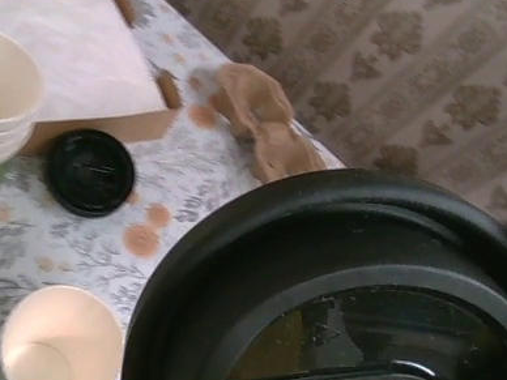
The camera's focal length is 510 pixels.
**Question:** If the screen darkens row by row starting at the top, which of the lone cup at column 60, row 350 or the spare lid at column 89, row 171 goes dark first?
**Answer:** The spare lid

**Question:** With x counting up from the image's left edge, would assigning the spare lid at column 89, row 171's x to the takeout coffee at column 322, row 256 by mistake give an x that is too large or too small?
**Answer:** Too small

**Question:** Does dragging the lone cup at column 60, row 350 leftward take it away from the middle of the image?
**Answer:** Yes

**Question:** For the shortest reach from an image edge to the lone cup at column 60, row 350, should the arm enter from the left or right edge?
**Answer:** Left

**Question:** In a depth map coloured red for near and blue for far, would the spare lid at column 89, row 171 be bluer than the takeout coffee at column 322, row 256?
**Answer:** Yes

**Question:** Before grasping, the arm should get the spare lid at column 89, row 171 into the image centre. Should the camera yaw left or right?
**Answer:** Left

